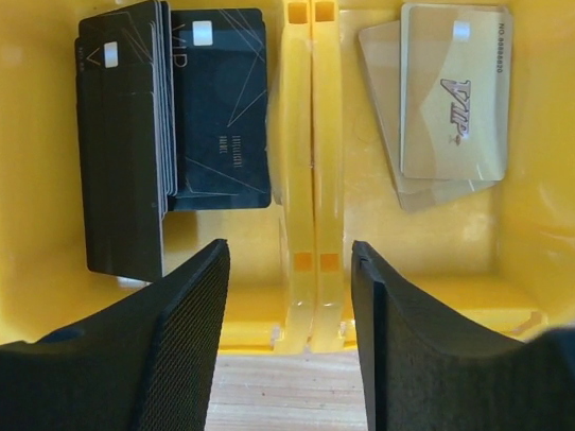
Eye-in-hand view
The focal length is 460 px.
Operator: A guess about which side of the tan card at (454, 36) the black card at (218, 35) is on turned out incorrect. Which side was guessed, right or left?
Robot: Right
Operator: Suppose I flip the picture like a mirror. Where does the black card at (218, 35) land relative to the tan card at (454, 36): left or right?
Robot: Right
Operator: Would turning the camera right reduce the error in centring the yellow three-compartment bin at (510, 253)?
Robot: Yes
